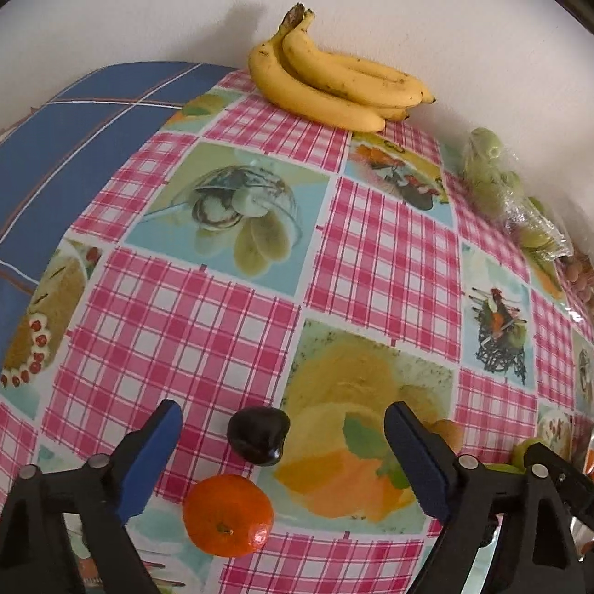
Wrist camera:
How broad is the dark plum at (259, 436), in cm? 2.6 centimetres
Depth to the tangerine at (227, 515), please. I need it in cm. 9.1 centimetres
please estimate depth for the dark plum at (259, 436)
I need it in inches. 4.5 inches
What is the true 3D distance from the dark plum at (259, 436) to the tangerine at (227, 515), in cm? 3.8 centimetres
